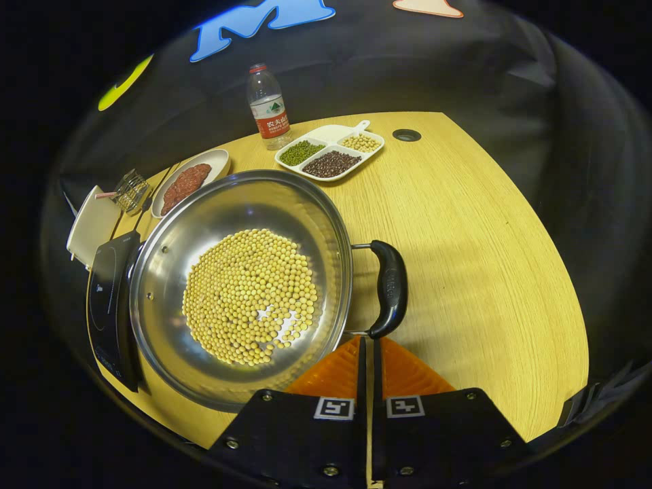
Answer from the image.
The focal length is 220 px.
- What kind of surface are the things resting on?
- They are on a light wooden table.
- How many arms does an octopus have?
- An octopus has eight arms.
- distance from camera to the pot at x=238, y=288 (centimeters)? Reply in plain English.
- 22.2 centimeters, roughly.
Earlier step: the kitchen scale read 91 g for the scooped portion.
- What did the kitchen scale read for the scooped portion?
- 91 g
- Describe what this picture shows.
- A gripper with orange fingers is in front of a metal pan of yellow beans, with a divided dish, a bottle and other items on the table behind it.
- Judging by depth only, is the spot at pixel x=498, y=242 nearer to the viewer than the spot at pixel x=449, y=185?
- yes
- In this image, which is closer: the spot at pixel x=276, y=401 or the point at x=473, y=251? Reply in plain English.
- That would be the spot at pixel x=276, y=401.
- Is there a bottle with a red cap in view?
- Yes, there is a bottle with a red cap.
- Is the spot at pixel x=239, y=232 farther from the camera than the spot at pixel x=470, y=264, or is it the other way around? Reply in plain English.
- The spot at pixel x=239, y=232 is the more distant one.
